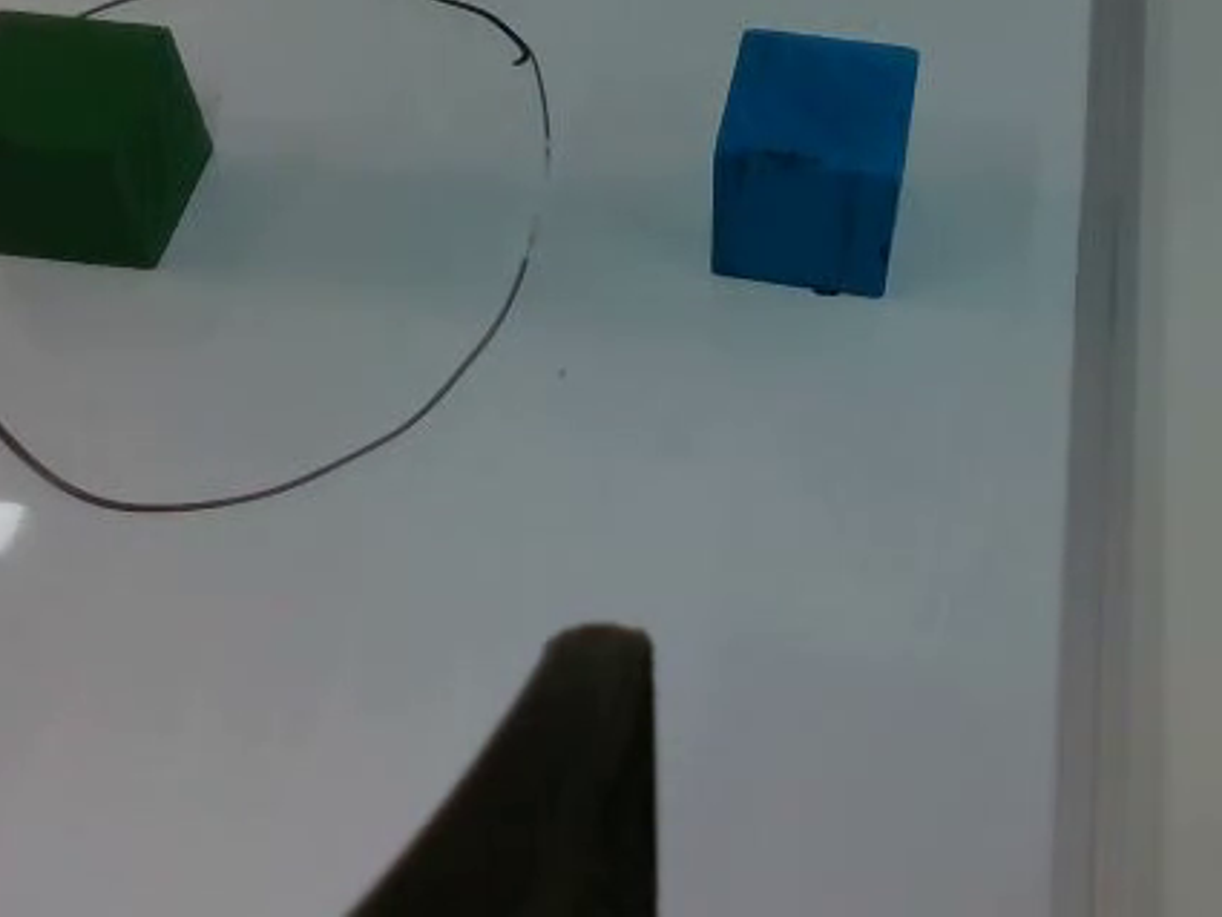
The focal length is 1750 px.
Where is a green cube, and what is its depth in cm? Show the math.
Position in the image: (64, 133)
Edges: (57, 259), (81, 15)
Size in the image = √((81 - 57)² + (259 - 15)²) = 245 px
Actual size ≈ 6.8 cm
Depth = focal length · actual size / size in the image = 1750 · 6.8 / 245 = 48.6 cm
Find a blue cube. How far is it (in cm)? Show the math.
Position in the image: (815, 162)
Edges: (792, 284), (826, 39)
Size in the image = √((826 - 792)² + (284 - 39)²) = 247 px
Actual size ≈ 6.9 cm
Depth = focal length · actual size / size in the image = 1750 · 6.9 / 247 = 48.9 cm
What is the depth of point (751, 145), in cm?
45.8
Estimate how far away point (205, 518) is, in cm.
44.5
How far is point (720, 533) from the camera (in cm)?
44.1
